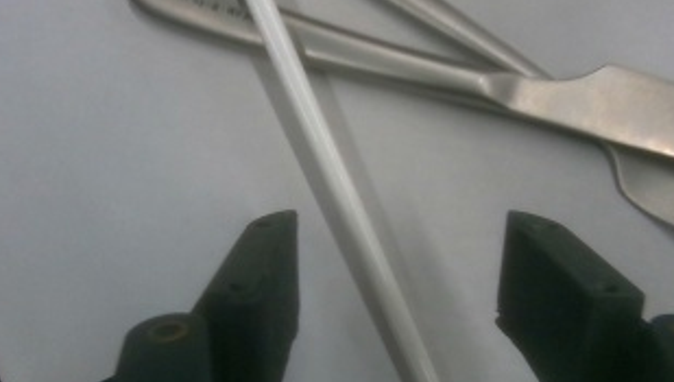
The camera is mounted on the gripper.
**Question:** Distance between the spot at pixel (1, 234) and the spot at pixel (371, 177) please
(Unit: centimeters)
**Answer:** roughly 10.2 cm

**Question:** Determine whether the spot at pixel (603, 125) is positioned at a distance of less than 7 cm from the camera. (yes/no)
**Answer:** No.

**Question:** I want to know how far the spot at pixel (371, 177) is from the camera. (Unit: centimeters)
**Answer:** About 13.6 cm from the camera.

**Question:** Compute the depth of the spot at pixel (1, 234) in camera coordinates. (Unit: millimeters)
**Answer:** Maybe 130 mm.

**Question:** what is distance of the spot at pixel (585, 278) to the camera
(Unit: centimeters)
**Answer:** It's about 7.1 cm away.

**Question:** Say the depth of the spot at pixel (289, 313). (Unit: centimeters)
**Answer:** Looks like 9.0 cm.

